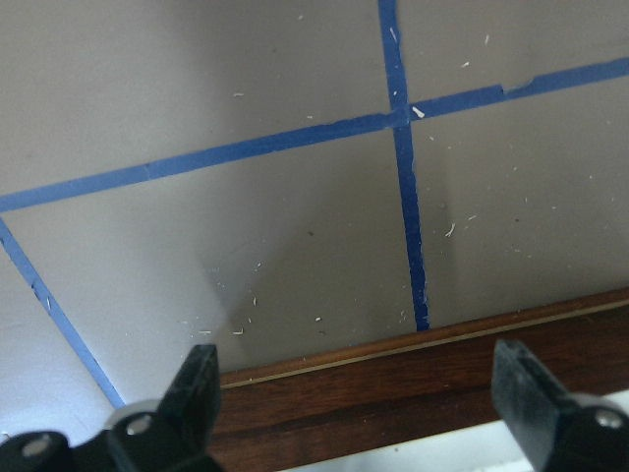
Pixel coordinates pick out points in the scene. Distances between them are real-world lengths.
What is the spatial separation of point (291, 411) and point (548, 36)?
262 millimetres

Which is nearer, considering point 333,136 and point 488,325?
point 333,136

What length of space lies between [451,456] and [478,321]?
132mm

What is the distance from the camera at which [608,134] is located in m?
0.26

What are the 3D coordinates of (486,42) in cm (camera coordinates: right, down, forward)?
(8.2, -9.6, 22.9)

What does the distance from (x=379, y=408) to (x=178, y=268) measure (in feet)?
0.51

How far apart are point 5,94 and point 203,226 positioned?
0.12 m

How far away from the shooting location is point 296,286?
0.30 metres

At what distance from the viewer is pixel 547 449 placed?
79mm

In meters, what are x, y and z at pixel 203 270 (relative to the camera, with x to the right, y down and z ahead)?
(-0.076, 0.023, 0.293)

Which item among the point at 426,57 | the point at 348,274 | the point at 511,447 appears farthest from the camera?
the point at 348,274

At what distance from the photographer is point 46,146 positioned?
0.805 ft

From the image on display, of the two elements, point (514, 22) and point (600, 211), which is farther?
point (600, 211)

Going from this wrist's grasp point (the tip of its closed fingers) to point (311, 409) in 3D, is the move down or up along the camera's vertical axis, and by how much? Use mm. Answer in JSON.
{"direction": "down", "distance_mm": 74}

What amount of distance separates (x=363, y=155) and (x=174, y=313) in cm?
16.5

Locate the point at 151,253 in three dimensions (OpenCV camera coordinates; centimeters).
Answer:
(-10.5, 1.1, 28.4)

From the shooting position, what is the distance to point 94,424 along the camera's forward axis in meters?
0.36

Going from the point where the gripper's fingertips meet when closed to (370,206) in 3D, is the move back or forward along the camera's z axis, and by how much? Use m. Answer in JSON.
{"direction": "forward", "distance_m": 0.115}

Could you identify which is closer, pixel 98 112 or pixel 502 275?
pixel 98 112

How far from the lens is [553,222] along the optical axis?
28.7 centimetres

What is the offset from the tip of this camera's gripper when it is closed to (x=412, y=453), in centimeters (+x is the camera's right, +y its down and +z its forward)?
(3.1, 6.4, 5.7)

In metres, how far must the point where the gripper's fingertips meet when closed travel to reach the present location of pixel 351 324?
0.17

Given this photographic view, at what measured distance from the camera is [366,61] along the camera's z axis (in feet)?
0.76

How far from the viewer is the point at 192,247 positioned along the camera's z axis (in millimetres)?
283

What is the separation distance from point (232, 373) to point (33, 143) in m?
0.20

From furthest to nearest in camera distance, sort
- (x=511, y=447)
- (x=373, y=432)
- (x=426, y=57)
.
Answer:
1. (x=373, y=432)
2. (x=426, y=57)
3. (x=511, y=447)

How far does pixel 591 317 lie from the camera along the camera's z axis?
0.31 metres
